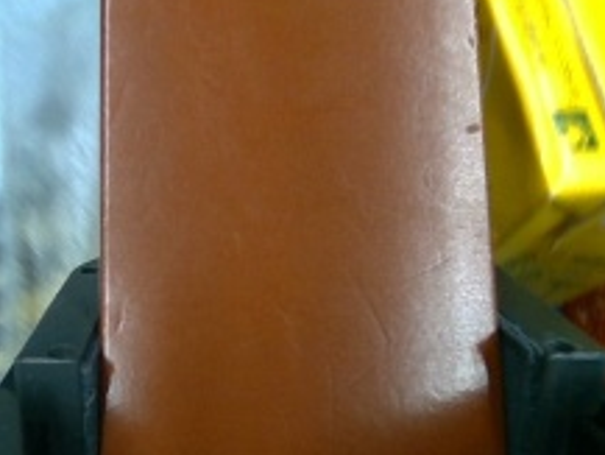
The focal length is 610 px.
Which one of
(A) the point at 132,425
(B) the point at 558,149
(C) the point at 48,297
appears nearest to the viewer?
(A) the point at 132,425

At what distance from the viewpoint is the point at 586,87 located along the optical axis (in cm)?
9.4

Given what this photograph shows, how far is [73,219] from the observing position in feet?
0.608

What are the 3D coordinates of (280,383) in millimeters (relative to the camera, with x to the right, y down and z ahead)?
(-3, 19, 72)

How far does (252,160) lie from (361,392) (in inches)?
1.23

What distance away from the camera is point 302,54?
79 millimetres

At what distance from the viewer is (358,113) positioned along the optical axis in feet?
0.259

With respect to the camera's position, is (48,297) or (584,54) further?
(48,297)

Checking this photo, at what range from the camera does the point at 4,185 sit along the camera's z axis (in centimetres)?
18.6

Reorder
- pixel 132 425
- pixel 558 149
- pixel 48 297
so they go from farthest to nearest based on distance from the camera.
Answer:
pixel 48 297 > pixel 558 149 > pixel 132 425

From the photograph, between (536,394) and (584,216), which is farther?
(584,216)

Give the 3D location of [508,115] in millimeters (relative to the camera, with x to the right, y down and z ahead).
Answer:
(28, -15, 89)

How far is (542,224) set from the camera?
9.7cm

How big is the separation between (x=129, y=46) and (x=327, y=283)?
0.129ft

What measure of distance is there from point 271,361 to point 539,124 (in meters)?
0.051

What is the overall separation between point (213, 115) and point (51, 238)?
126 mm

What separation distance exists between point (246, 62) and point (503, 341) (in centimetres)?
4.8

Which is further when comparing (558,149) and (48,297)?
(48,297)

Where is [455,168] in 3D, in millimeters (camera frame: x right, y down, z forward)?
(19, -7, 80)

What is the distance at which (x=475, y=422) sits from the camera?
0.075 metres

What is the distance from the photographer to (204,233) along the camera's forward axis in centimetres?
7.4

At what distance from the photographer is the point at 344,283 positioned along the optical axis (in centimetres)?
7.5

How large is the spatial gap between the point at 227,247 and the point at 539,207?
45mm
